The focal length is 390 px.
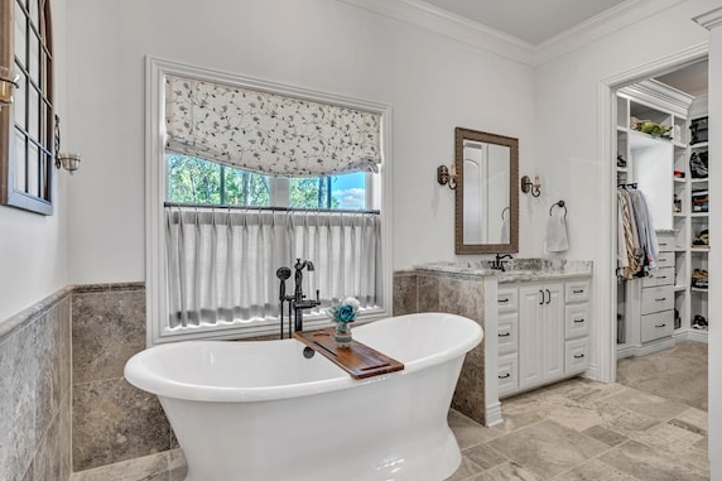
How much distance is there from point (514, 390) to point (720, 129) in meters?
2.00

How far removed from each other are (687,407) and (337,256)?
8.92 feet

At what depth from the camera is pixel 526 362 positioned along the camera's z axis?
2.93 meters

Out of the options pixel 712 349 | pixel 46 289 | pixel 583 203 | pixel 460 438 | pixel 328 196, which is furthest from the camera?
pixel 583 203

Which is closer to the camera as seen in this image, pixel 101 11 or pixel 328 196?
pixel 101 11

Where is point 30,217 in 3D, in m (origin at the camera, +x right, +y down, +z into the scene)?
(-1.16, -0.08, 1.36)

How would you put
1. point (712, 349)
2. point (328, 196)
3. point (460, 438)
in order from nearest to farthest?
1. point (712, 349)
2. point (460, 438)
3. point (328, 196)

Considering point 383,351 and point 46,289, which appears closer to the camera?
point 46,289

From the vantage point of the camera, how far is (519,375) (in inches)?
114

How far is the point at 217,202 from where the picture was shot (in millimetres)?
2444

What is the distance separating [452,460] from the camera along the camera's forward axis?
6.78ft

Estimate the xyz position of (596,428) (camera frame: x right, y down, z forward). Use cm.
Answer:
(150, 120, 249)

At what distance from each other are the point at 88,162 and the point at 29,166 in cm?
78

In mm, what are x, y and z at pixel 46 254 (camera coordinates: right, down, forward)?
(-1261, 56, 1548)

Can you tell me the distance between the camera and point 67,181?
2003mm

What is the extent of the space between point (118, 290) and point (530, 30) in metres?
3.80

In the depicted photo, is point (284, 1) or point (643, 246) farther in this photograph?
point (643, 246)

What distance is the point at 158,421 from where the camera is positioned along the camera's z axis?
7.09 feet

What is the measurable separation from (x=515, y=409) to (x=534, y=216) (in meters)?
1.84

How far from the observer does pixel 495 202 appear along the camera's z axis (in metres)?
3.55

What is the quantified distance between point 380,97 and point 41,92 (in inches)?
81.0

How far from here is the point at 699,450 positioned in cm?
223

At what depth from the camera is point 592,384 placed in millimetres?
3232
